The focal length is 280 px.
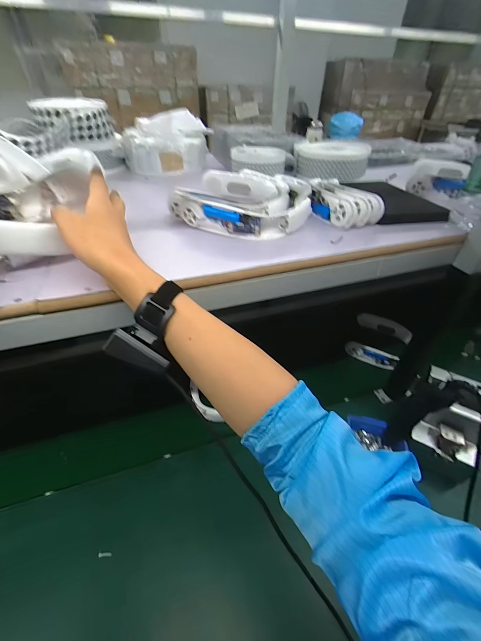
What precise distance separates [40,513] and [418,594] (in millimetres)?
643

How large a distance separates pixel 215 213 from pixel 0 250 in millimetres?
307

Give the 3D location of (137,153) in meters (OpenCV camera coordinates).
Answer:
(-0.291, -0.472, 0.798)

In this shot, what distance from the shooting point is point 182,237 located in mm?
499

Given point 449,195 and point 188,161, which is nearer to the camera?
point 449,195

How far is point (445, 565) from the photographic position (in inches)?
7.50

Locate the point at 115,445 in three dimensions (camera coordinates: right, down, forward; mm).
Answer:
(-371, 372, 840)

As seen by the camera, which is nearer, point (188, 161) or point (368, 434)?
point (368, 434)

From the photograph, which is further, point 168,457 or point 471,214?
point 168,457

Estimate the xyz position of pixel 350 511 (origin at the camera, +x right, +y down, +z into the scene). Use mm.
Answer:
(87, 151, 223)

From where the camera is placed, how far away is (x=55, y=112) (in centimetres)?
72.9

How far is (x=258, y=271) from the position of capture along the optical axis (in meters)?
0.402

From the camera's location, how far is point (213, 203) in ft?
1.580

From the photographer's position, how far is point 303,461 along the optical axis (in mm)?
258

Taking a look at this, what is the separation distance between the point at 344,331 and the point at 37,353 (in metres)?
1.080

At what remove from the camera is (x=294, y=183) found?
0.607 meters

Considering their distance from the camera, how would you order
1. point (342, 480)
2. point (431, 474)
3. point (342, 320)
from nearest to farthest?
point (342, 480) < point (431, 474) < point (342, 320)

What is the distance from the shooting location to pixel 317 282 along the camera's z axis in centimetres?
45.6

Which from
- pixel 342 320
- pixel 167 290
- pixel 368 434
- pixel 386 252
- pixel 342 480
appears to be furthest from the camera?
pixel 342 320

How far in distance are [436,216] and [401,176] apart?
0.409 m

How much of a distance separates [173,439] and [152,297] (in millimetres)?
666

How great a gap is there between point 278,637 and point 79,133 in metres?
1.180

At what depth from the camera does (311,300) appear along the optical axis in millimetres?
1233
